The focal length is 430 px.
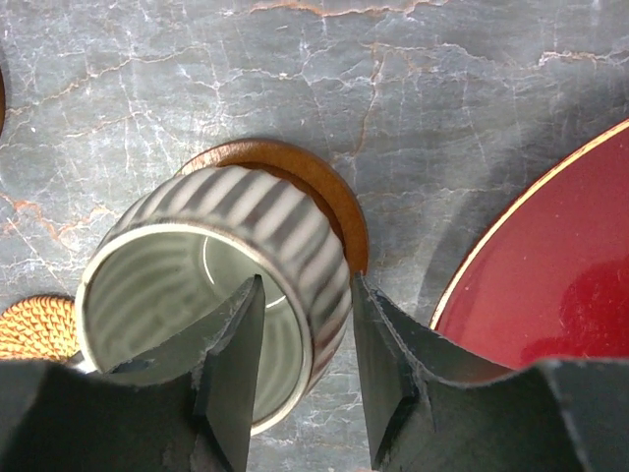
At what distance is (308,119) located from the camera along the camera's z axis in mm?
197

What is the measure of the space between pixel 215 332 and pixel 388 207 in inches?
5.15

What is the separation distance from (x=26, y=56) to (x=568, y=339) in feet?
0.995

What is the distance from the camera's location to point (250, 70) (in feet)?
0.633

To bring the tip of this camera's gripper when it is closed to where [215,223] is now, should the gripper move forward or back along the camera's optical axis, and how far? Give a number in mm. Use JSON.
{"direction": "back", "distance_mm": 25}

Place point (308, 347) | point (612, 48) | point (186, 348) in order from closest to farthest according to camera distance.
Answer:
point (186, 348) < point (308, 347) < point (612, 48)

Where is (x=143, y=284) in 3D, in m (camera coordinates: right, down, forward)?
(-0.068, 0.019, 0.169)

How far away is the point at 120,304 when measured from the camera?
0.159m

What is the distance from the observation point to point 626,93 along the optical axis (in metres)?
0.175

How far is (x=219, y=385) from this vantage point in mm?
78

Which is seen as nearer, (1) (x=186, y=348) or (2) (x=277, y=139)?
(1) (x=186, y=348)

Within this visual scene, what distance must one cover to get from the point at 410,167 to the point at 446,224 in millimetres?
33

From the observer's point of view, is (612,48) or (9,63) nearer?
(612,48)

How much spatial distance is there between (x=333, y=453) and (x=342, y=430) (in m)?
0.020

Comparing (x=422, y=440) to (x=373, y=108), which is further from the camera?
(x=373, y=108)

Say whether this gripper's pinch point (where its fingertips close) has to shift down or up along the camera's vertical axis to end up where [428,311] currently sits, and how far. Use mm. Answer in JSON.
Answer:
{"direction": "down", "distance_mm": 22}

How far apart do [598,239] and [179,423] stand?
20.2 centimetres

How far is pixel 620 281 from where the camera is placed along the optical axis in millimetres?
198

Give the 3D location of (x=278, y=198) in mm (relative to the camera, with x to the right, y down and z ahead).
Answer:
(-12, -12, 139)

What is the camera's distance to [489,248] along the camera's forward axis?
0.662ft

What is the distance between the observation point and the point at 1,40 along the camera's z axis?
0.674 ft

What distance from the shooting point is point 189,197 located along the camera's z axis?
13.2 cm

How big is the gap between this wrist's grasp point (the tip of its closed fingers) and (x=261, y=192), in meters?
0.037

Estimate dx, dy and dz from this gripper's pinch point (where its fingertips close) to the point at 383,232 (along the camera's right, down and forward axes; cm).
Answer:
(3.6, -1.9, 6.0)

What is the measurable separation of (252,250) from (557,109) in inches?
5.76

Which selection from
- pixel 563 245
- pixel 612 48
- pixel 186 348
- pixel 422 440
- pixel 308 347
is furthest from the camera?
pixel 563 245

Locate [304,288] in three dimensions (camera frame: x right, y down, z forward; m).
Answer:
(-0.003, 0.016, 0.128)
